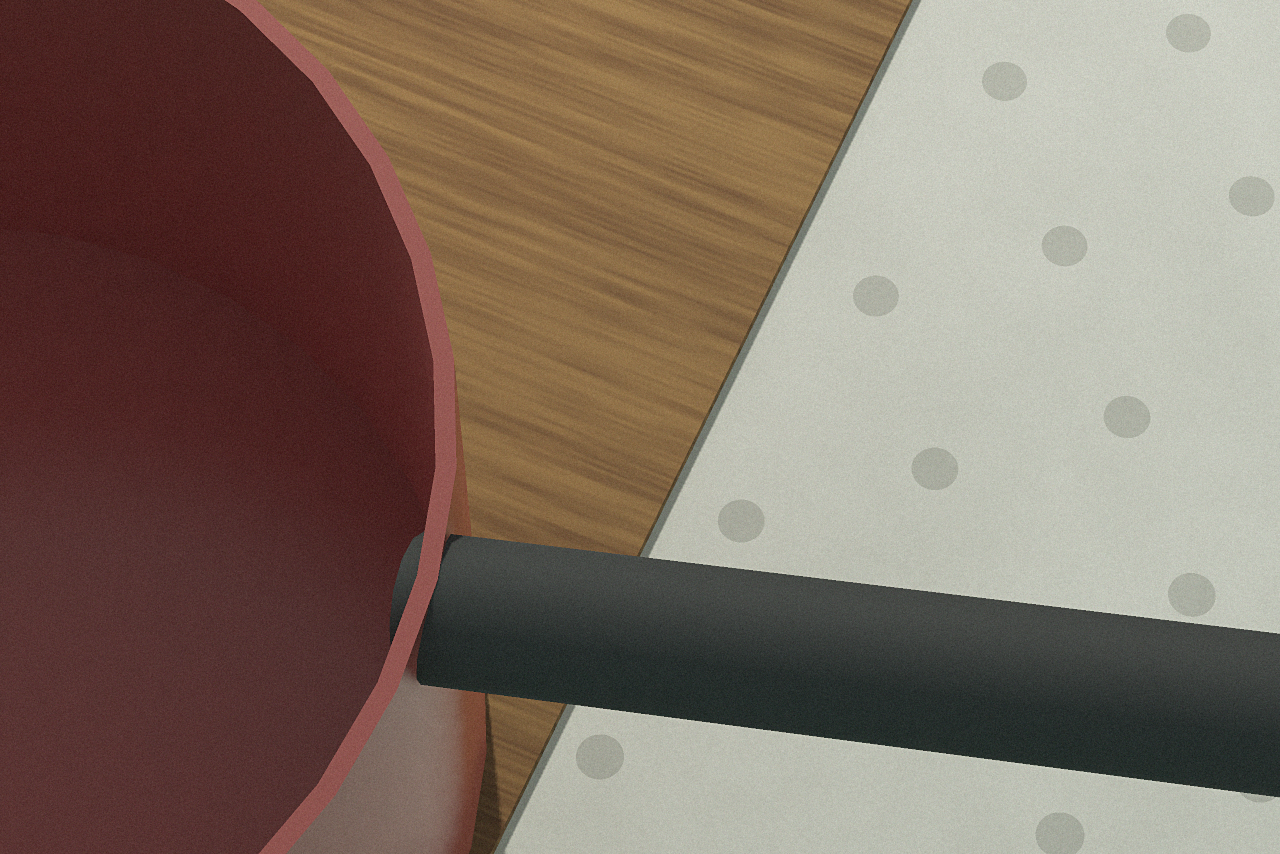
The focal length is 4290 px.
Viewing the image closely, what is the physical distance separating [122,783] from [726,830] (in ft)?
0.33

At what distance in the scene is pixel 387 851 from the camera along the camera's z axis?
637mm

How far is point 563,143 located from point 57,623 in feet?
0.41

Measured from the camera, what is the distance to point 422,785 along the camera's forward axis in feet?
2.11

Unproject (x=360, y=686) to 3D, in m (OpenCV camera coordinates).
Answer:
(-0.047, 0.043, 0.717)

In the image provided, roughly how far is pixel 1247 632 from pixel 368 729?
4.79 inches

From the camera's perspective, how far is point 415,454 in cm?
71.1

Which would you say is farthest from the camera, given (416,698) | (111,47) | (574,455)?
(574,455)

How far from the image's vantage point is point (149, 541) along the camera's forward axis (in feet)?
2.39

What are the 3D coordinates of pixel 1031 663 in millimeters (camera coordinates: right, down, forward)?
(53, 32, 579)

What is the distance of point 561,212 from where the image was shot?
759 mm

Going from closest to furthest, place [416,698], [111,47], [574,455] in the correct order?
[416,698] < [111,47] < [574,455]

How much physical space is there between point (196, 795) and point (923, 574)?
12.8 cm

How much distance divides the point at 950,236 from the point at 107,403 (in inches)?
5.93

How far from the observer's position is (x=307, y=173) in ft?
2.21

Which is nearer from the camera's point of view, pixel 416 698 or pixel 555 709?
pixel 416 698

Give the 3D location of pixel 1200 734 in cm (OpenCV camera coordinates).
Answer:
(7.5, 4.1, 57.3)

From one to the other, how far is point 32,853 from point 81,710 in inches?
1.02

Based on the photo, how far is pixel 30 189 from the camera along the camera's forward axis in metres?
0.74

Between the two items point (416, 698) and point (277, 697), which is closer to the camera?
point (416, 698)

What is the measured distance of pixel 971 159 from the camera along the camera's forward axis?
763 mm

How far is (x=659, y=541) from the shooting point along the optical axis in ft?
2.41
